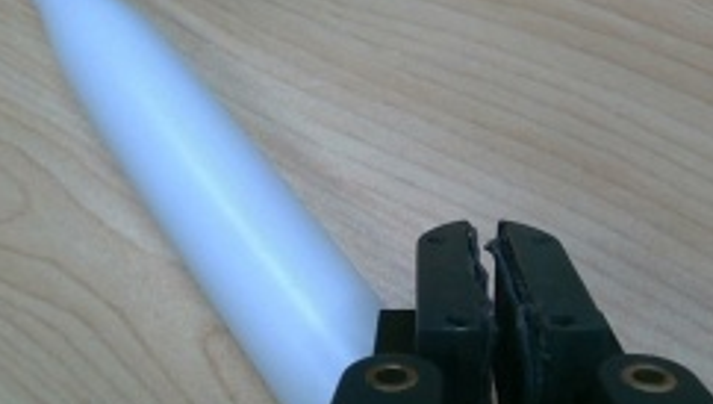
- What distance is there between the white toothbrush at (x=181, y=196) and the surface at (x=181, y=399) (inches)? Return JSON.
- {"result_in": 1.6}
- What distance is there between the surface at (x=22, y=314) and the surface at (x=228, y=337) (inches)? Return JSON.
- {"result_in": 1.7}
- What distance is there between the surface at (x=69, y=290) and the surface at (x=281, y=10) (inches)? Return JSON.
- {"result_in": 3.3}
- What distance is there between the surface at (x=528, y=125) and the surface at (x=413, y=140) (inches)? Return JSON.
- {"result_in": 1.0}
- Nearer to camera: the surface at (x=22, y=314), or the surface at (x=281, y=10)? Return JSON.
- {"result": "surface at (x=22, y=314)"}
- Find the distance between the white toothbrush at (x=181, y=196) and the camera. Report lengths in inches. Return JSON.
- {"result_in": 5.2}
